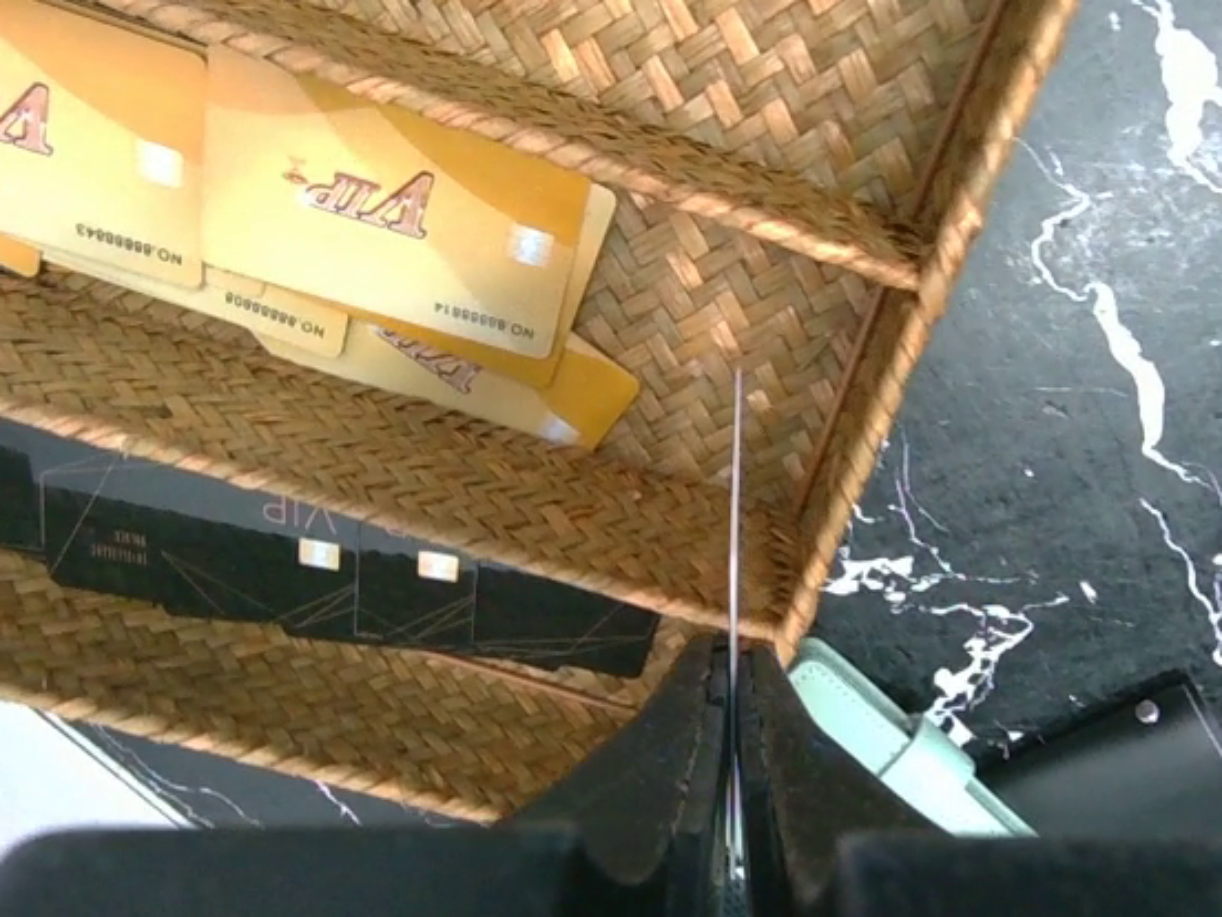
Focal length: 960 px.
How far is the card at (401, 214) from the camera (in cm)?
21.4
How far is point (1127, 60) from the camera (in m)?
0.21
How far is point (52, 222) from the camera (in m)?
0.22
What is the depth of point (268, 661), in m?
0.27
